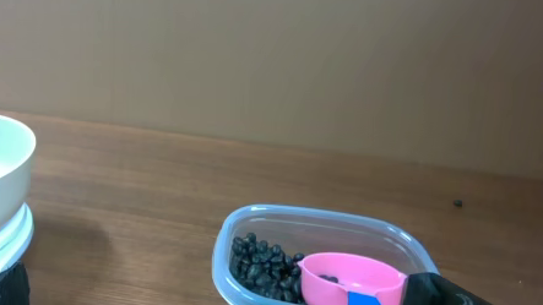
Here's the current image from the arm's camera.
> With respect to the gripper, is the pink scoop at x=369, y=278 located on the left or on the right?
right
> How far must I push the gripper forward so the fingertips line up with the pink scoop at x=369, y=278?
~174 mm
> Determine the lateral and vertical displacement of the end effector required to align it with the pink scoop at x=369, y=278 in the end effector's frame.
right by 117 mm, down by 159 mm
